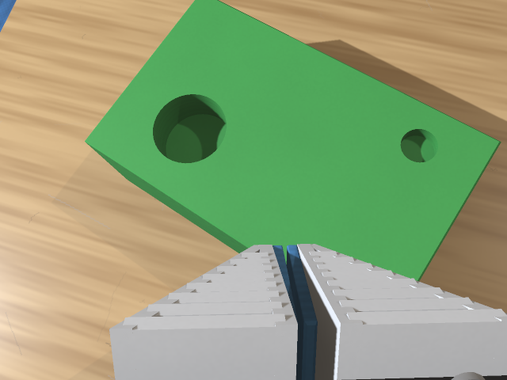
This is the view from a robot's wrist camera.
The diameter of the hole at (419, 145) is 10 mm.
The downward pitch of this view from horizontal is 71 deg.
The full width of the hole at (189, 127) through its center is 22 mm.
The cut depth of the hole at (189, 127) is 14 mm.
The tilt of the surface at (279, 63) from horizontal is 0 deg.
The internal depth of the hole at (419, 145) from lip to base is 5 mm.
